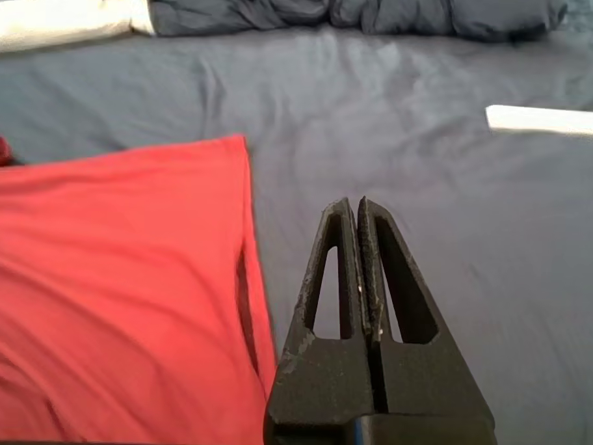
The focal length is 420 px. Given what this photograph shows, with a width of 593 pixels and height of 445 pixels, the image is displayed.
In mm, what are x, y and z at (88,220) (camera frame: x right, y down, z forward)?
(-209, -2, 431)

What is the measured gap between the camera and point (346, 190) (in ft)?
1.545

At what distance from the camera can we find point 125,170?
0.474 m

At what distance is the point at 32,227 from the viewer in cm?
42.3

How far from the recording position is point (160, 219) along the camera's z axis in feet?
1.403

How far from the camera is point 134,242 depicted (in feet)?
1.340

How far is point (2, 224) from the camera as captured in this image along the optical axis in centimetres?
42.7

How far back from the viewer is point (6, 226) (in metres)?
0.426

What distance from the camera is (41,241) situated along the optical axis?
0.417 meters

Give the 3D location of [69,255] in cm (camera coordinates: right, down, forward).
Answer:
(-21.3, 3.1, 40.4)

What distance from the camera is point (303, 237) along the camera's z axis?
405 mm
